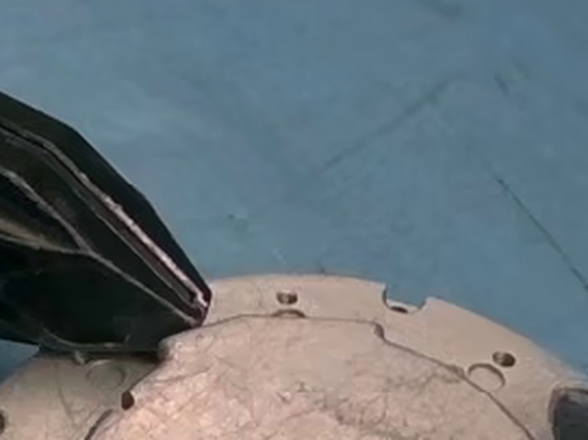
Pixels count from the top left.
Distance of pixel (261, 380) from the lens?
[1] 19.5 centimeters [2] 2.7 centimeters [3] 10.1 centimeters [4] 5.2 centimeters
[3]
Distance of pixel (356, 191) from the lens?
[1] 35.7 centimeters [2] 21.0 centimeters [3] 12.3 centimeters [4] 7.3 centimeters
[2]
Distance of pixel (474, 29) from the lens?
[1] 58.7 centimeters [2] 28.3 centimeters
[2]
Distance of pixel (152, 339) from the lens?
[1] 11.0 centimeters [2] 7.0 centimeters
[1]
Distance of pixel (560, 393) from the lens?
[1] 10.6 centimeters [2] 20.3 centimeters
[1]
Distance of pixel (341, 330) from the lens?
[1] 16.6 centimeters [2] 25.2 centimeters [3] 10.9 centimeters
[3]
